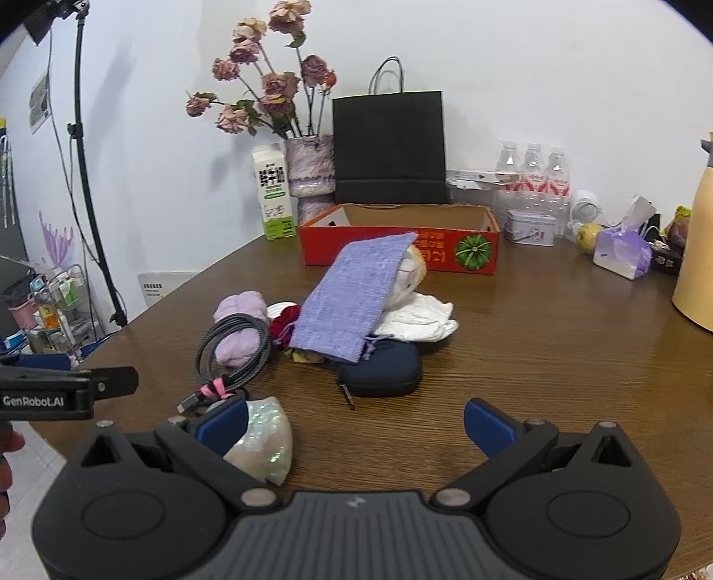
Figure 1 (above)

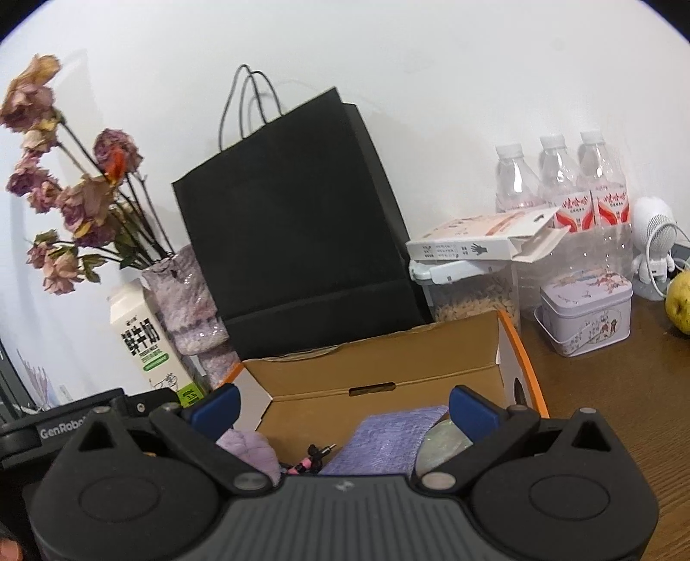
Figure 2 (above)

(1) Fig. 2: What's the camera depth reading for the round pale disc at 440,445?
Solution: 197 mm.
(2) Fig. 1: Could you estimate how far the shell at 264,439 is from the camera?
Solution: 180 mm.
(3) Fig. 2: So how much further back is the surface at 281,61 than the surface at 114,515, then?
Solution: 296 mm.
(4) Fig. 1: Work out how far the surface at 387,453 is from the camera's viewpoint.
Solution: 221 mm.
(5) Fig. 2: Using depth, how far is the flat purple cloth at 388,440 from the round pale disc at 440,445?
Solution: 60 mm.
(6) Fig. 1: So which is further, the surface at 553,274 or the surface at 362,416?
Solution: The surface at 553,274.
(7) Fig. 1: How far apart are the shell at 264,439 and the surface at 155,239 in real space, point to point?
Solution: 1218 mm.
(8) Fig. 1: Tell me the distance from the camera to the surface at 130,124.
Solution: 857 mm.
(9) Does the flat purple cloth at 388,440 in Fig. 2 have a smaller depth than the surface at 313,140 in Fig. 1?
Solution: Yes.
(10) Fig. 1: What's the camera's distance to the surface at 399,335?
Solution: 287 mm.
